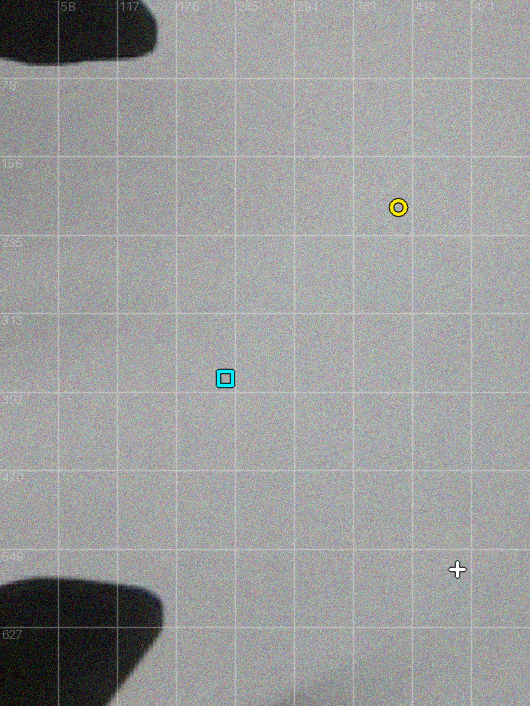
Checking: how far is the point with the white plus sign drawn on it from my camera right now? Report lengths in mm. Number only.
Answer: 584
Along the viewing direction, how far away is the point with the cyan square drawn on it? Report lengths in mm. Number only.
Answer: 437
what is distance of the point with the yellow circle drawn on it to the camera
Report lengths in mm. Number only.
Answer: 524
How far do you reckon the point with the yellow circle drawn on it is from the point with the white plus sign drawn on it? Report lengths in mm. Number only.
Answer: 251
